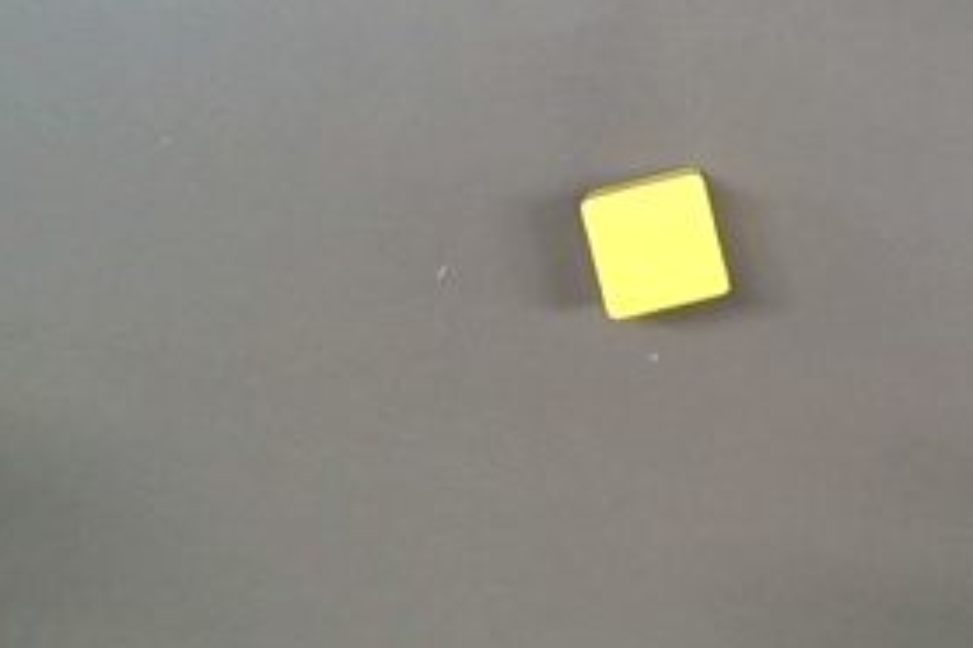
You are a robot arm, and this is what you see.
**Jaw opening for the block?**
2.1 in.

